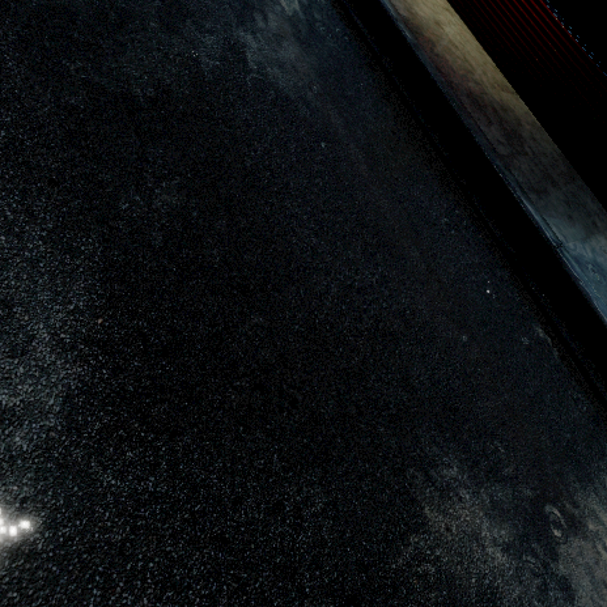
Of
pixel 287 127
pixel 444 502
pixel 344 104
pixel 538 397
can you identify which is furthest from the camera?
pixel 344 104

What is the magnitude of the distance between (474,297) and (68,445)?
3.24 metres

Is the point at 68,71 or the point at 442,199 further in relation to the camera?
the point at 442,199

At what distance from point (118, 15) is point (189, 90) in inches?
28.2

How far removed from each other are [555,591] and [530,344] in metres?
1.87

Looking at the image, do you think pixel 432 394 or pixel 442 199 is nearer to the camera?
pixel 432 394

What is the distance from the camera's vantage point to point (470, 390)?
10.1ft

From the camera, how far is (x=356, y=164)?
11.8ft

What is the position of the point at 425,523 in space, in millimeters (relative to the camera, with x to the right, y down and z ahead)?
(632, 1156, 2341)

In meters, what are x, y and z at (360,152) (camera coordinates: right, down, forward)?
(0.49, -1.36, 3.73)

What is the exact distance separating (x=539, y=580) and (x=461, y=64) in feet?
19.5

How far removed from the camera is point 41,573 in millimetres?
1331

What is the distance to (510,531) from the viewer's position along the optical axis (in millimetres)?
2692

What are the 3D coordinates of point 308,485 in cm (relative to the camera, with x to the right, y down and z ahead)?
(1, 85, 203)

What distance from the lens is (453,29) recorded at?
6567 millimetres

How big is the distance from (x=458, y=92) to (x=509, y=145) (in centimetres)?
92

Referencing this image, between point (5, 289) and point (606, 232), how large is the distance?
22.5 feet

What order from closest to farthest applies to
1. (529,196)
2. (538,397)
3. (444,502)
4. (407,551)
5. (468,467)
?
(407,551)
(444,502)
(468,467)
(538,397)
(529,196)

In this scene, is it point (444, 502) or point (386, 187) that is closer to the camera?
point (444, 502)

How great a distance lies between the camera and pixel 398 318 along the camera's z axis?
2.98 m

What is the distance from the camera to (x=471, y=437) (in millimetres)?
2868

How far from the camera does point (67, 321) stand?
66.6 inches

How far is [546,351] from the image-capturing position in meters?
4.00
